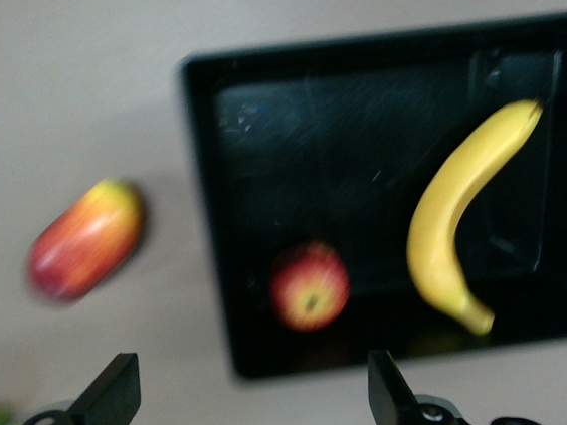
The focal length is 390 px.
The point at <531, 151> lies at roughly 36.3 cm from the camera.
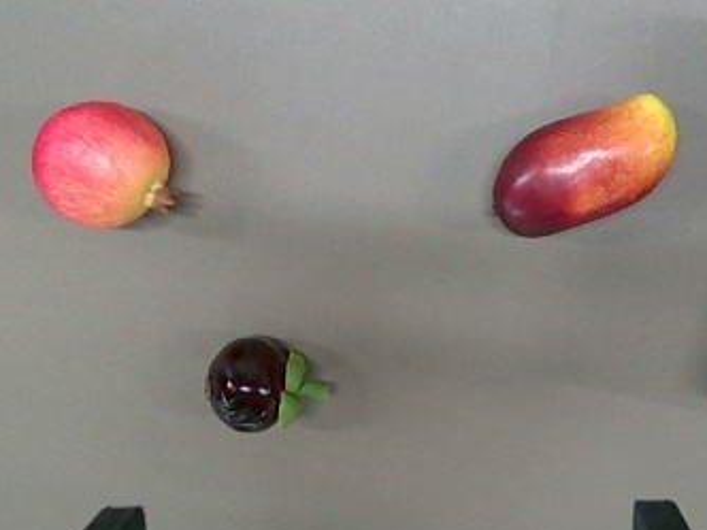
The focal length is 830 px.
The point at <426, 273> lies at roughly 55.2 cm from the camera.
